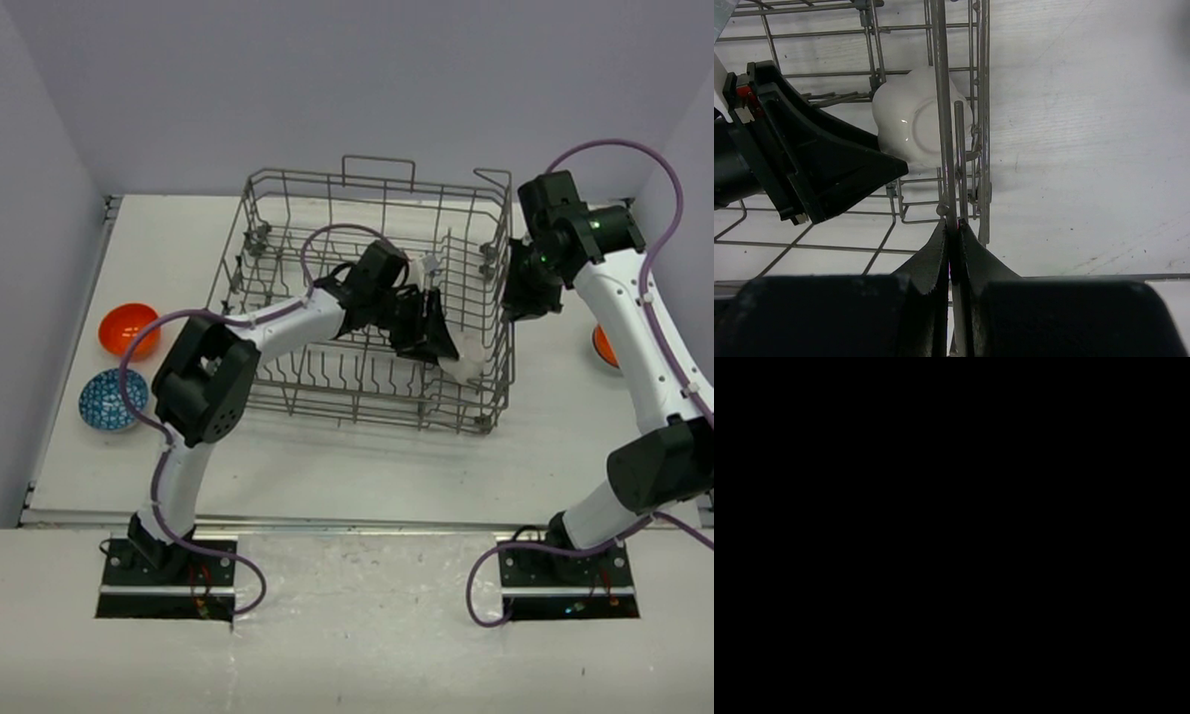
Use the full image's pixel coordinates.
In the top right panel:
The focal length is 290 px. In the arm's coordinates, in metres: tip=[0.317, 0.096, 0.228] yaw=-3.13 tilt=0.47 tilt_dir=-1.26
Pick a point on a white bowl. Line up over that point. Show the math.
White bowl: at (911, 126)
Going straight down, the gripper lands at: (984, 122)
Offset right in the picture: about -0.054 m
Offset up in the picture: about 0.020 m
Picture right, in the arm's axes = (cos(yaw), sin(yaw)) = (cos(-3.13), sin(-3.13)) = (-1.000, -0.012)
Picture up, in the arm's axes = (-sin(yaw), cos(yaw)) = (0.012, -1.000)
Move = offset right * picture right + offset up * picture up = -0.054 * (-1.000, -0.012) + 0.020 * (0.012, -1.000) = (0.054, -0.019) m
Target = tip + move = (0.317, 0.096) + (0.054, -0.019) = (0.371, 0.077) m
Distance to move = sqrt(0.054^2 + (-0.019)^2) = 0.057 m
Lined up before the move (within 0.02 m)? 0.057 >= 0.02, so no
